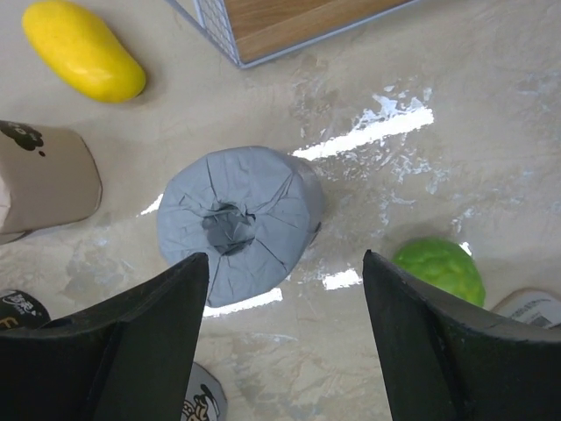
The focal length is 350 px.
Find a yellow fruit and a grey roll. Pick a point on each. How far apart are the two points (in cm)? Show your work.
Yellow fruit: pixel (68, 37), depth ≈ 29.6 cm
Grey roll: pixel (244, 206), depth ≈ 22.4 cm
Offset across the image ≈ 22.0 cm
Depth offset = 29.6 - 22.4 = 7.2 cm
Distance = √(offset across the image² + depth offset²) = √(22.0² + 7.2²) = 23.1 cm
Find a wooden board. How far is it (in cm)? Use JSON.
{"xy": [267, 26], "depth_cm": 30.4}
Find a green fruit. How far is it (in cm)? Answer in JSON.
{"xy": [436, 260], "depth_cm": 25.9}
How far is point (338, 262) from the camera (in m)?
0.330
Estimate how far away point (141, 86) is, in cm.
32.4
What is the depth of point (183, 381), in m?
0.113
